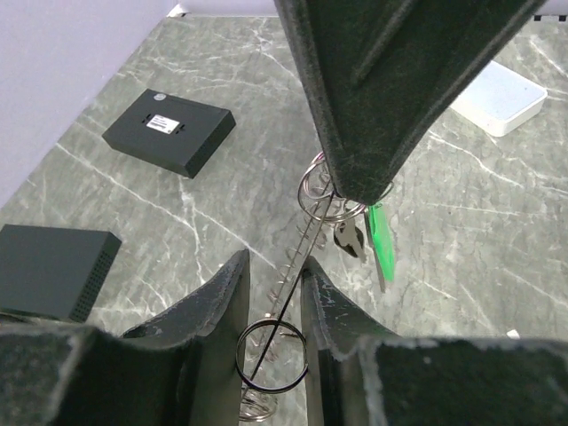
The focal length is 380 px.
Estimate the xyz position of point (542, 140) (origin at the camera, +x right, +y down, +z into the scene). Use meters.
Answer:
(0.272, -0.076, 0.393)

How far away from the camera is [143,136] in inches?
20.08

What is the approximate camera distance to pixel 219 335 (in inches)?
2.90

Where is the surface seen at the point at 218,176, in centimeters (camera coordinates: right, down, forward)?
(-8.0, -4.5, 47.3)

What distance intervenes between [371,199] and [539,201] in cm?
32.9

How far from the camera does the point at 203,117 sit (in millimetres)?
501

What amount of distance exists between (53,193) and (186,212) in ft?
0.700

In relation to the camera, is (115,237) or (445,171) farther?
(115,237)

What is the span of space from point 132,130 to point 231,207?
0.195 m

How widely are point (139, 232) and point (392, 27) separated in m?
0.423

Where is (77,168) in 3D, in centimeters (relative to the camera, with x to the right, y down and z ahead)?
(-29.0, -6.3, 54.4)

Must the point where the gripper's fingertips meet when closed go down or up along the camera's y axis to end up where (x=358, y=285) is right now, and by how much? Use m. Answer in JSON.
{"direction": "down", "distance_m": 0.049}

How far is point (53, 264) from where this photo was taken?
0.425 meters

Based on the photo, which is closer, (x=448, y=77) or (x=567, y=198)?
(x=448, y=77)

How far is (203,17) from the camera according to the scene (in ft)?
2.279

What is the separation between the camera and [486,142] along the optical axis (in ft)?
1.338

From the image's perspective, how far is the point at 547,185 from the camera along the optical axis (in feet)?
1.199

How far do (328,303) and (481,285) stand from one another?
28.9 cm

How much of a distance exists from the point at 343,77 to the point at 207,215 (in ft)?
1.215

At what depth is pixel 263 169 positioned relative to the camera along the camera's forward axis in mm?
462

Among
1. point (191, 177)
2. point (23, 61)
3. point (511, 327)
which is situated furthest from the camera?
point (23, 61)

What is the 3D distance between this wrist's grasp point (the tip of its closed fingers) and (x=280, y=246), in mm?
250

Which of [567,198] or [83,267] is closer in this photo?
[567,198]

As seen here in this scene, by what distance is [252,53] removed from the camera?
23.58 inches

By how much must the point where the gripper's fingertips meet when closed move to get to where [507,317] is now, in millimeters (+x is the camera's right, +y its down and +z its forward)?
(188, 68, 161)

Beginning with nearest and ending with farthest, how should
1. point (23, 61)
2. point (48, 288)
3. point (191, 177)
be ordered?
point (48, 288)
point (191, 177)
point (23, 61)

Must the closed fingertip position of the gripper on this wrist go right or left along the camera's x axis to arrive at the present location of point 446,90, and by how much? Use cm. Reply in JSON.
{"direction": "right", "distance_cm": 4.2}
